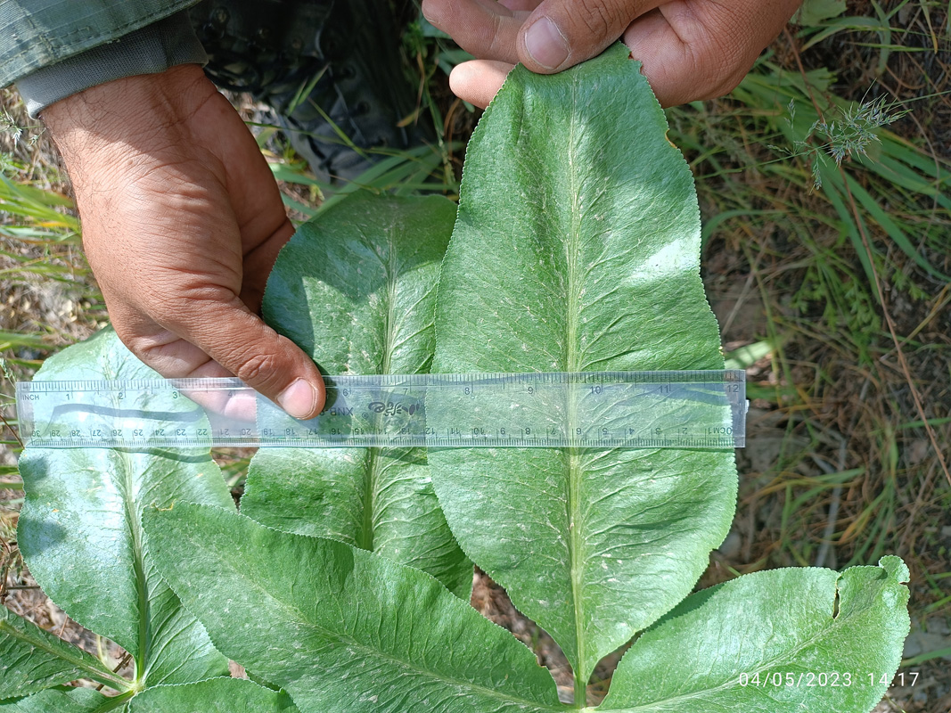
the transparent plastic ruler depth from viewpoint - 42.6 centimeters
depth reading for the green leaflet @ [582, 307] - 38.6 centimeters
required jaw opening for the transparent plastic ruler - 2.9 centimeters
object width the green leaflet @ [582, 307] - 11.0 centimeters
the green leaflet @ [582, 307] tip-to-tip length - 23.6 centimeters
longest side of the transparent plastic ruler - 30.8 centimeters
